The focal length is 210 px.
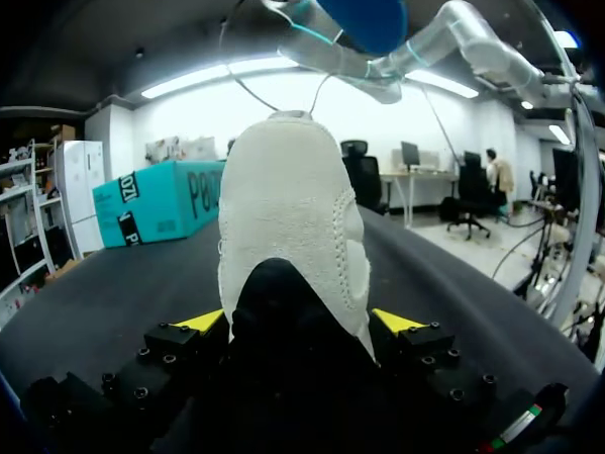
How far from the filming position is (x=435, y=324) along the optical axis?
74 mm

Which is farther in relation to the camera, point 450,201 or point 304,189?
point 450,201

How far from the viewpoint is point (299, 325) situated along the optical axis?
0.237 feet

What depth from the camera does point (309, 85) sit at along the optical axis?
9.043ft

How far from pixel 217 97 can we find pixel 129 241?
3199 mm

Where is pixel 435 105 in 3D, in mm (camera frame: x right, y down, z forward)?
(2482, -2301, 2942)

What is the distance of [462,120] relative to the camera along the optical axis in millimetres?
3034

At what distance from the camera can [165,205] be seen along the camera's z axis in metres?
0.358

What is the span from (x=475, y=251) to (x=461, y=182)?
112.7 centimetres

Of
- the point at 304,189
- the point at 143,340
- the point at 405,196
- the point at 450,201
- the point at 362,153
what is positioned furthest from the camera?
the point at 405,196

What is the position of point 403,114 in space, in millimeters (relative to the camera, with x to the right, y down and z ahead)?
(1699, -1914, 2961)

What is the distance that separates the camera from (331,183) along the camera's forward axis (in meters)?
0.076

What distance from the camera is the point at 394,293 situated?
0.160 metres

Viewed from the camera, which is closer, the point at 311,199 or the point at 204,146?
the point at 311,199

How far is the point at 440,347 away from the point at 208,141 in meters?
3.021

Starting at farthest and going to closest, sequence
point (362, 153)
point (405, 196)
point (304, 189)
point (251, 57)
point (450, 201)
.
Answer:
point (405, 196) → point (450, 201) → point (251, 57) → point (362, 153) → point (304, 189)

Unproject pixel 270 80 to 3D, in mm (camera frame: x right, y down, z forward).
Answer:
(-489, -2250, 2684)

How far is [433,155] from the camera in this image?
3191 mm

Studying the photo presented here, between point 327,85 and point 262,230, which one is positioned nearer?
point 262,230

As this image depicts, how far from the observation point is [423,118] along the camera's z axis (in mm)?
2998

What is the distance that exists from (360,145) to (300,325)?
6.658 ft

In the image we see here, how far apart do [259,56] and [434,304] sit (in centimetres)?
316.8

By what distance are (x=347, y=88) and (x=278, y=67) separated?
112.2 cm
